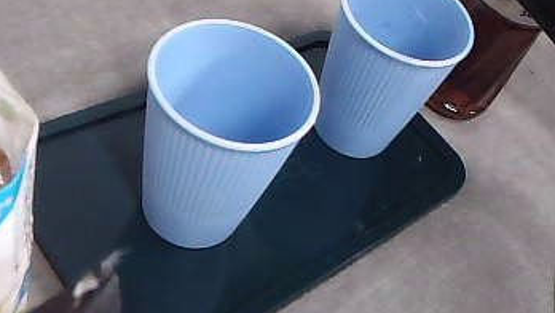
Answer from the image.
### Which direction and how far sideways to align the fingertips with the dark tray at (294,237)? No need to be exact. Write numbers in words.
Left by three centimetres

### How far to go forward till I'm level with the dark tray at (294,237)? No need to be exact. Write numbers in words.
Twenty-seven centimetres

